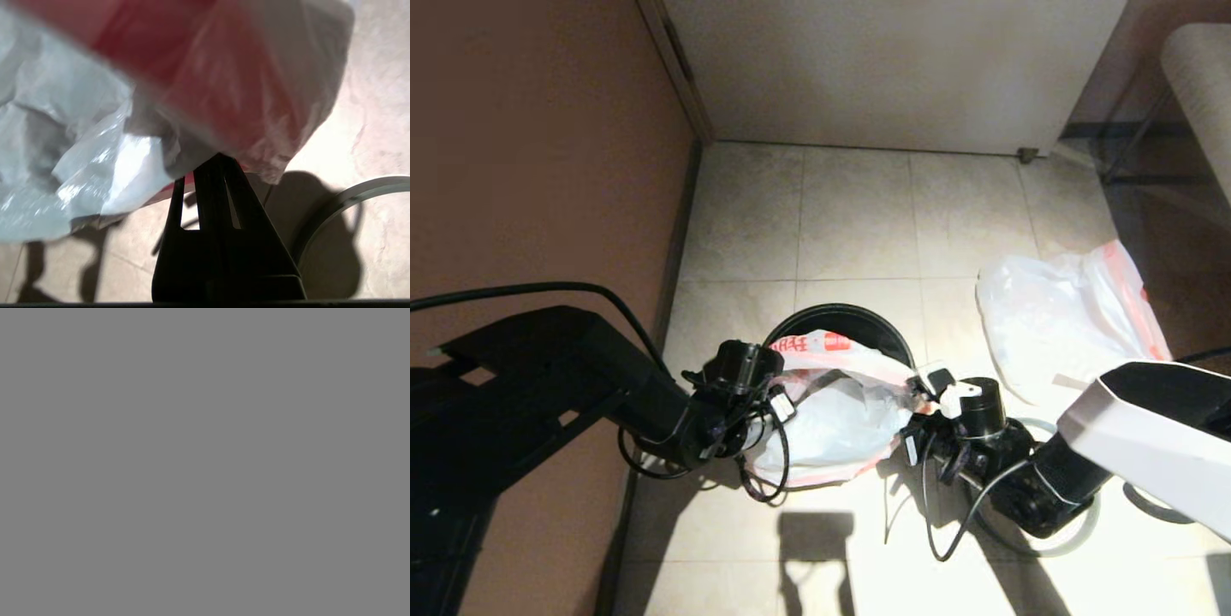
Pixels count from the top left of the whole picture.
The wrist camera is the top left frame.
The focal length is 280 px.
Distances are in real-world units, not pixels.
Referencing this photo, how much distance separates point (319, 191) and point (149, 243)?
23.3 cm

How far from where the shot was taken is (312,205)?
0.34 meters

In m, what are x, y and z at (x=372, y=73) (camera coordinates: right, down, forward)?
(0.187, -0.090, 0.322)

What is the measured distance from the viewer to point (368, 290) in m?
0.34

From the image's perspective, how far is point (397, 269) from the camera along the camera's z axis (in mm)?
337

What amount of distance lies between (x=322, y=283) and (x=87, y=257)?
32.4 centimetres

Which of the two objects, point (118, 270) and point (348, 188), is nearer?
point (348, 188)

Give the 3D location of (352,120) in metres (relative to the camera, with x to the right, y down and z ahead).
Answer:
(0.169, -0.038, 0.329)

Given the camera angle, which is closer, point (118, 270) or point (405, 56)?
point (405, 56)

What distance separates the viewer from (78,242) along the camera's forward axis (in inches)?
15.64

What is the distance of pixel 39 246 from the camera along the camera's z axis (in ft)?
1.34

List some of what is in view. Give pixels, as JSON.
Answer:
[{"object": "thin grey hoop", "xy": [379, 185]}]

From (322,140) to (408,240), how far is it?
151mm

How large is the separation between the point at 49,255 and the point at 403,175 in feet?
1.61

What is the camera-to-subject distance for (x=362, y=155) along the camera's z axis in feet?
1.08

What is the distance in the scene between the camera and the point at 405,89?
318 millimetres

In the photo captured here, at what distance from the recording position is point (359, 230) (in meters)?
0.34
